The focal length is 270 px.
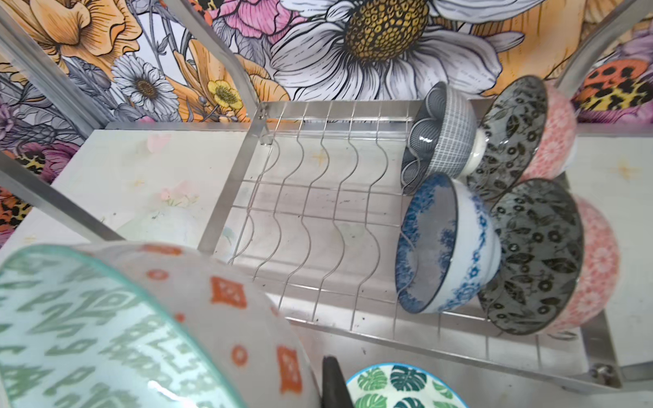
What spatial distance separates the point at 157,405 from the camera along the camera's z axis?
0.11 meters

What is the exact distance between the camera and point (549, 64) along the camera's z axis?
0.37 metres

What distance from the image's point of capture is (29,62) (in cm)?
48.3

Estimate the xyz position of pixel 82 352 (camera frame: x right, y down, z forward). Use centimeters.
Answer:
(-9.2, 5.2, 9.5)

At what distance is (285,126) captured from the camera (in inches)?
17.99

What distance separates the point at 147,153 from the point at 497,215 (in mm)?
566

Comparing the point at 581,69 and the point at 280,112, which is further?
the point at 280,112

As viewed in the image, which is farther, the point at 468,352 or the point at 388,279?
the point at 388,279

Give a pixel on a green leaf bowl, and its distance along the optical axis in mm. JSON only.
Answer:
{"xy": [407, 407], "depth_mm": 242}

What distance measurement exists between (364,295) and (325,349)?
7.0cm

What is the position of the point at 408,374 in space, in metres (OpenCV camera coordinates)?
(0.067, 0.131, 0.224)

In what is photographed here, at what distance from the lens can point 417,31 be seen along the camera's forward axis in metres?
0.36

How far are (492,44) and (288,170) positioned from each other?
30.6cm

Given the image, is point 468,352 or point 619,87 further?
point 619,87

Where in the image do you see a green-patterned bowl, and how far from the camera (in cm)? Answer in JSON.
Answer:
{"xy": [104, 352], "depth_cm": 9.9}

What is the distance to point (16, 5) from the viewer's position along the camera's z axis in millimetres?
430

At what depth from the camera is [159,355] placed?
0.349ft

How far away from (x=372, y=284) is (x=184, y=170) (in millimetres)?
366

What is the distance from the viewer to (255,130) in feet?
1.33
